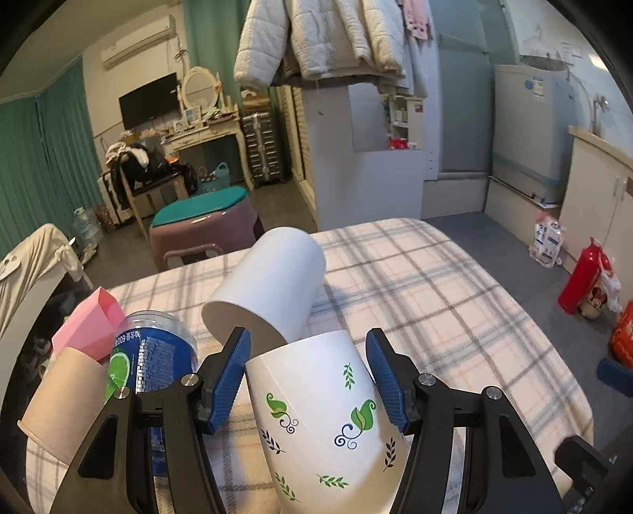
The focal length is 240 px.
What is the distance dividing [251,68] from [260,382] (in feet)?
2.792

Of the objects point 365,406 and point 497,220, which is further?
point 497,220

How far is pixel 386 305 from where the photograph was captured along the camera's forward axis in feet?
0.695

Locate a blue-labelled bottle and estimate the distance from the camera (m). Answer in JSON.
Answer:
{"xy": [154, 376], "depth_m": 0.112}

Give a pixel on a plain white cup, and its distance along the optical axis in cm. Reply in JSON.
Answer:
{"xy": [269, 293], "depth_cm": 15.3}

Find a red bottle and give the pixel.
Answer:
[582,277]

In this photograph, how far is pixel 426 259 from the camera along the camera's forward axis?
0.828 feet

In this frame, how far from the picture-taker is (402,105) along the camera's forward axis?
3.529ft

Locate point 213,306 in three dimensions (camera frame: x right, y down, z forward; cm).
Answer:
(-6.1, 2.3, 14.8)

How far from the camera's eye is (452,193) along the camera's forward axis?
1.270 m

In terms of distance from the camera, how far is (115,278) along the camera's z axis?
1.296 m

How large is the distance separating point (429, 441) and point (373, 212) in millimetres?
1289

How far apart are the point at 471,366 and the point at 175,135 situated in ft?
8.193

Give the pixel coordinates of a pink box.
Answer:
(91, 324)

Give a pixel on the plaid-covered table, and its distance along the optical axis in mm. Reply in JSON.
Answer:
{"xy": [435, 316], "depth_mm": 190}

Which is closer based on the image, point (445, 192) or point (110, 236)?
point (445, 192)

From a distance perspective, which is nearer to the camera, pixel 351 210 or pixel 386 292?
pixel 386 292

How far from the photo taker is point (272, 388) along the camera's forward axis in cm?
7.9

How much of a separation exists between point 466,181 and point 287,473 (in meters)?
1.665

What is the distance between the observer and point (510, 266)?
3.026 ft

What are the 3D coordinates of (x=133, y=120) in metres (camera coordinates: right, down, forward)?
(-1.869, -1.616, 1.734)

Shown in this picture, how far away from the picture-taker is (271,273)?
0.541 feet

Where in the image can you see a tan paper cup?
(63, 411)
